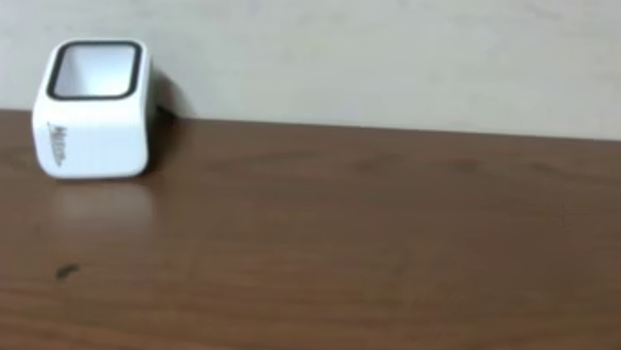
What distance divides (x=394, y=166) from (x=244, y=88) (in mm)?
178

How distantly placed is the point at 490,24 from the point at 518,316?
1.005ft

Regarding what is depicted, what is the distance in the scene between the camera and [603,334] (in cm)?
34.6

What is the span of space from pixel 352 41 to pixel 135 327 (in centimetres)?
34.6

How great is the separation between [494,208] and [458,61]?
0.170 meters

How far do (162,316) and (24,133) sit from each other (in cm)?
32.1

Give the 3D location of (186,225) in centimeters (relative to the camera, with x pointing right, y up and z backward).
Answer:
(-9.2, -3.8, -45.5)

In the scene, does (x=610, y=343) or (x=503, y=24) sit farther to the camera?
(x=503, y=24)

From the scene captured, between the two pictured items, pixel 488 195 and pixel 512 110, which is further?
pixel 512 110

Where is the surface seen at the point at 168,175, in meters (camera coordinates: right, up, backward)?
(-0.121, -0.001, -0.523)

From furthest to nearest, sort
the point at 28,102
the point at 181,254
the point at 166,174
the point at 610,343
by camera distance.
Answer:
the point at 28,102
the point at 166,174
the point at 181,254
the point at 610,343

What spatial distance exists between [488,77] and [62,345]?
44.4cm

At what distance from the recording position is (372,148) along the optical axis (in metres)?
0.577

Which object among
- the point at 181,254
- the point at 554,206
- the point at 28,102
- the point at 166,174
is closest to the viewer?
the point at 181,254

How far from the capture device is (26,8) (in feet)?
1.957

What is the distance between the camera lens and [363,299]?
377 millimetres

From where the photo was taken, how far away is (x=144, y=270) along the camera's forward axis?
0.404 m

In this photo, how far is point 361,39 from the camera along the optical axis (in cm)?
57.7

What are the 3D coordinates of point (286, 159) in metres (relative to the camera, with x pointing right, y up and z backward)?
(-0.021, 0.014, -0.554)

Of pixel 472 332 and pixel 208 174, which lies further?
pixel 208 174

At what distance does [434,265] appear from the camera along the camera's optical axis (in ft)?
1.344

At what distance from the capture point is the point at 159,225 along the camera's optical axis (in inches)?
17.89

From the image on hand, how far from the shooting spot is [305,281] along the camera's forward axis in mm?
393
